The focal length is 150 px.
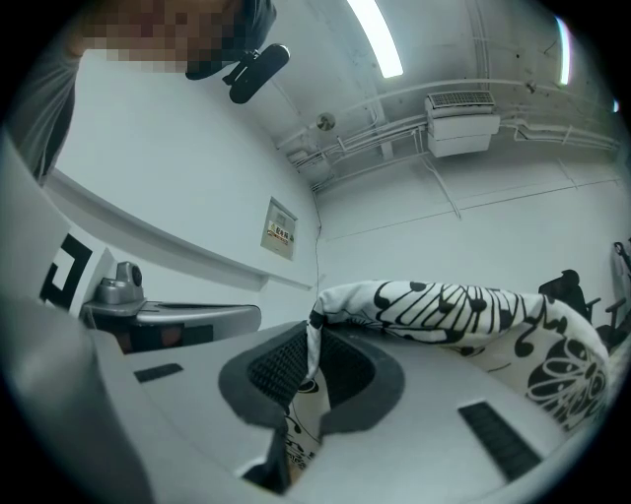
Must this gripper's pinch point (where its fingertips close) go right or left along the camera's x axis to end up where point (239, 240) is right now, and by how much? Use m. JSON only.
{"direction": "left", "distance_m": 0.521}

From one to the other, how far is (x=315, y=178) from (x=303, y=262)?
1265 millimetres

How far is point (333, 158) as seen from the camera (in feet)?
5.802

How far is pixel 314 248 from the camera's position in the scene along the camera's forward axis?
1.843 metres

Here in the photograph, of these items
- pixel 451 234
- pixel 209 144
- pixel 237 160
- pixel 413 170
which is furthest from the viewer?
pixel 413 170

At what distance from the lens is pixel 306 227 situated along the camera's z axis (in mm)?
1783

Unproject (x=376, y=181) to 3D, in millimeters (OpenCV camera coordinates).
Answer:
(821, -944, 1830)

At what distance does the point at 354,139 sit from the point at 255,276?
182.7cm

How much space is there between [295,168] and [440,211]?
5.959 feet

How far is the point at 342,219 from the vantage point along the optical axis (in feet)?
6.278

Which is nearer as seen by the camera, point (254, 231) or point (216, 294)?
point (216, 294)

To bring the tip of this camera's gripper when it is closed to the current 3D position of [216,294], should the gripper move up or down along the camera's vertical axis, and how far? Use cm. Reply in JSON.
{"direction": "down", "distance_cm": 24.2}

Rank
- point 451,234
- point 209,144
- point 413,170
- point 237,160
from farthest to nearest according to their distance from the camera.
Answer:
point 413,170, point 451,234, point 237,160, point 209,144

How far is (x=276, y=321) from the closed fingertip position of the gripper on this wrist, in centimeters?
124.1

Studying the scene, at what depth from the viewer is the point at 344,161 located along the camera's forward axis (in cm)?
194.3

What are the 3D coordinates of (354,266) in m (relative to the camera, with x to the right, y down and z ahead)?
(0.432, 0.168, 1.615)

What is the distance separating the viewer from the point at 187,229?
2.202ft

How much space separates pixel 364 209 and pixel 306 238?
825 mm

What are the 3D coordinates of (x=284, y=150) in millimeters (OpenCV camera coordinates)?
(-385, -1261, 1628)

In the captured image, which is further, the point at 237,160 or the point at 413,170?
the point at 413,170

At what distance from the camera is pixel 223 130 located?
2.995 feet

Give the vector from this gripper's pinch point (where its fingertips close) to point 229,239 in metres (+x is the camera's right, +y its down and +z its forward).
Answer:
(-0.560, -0.129, 0.793)

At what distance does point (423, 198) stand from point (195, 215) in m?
2.096

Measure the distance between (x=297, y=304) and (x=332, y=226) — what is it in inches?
42.63

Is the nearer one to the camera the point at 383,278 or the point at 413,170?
the point at 383,278

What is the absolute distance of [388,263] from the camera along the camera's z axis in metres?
1.427

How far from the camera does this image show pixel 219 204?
0.867 m
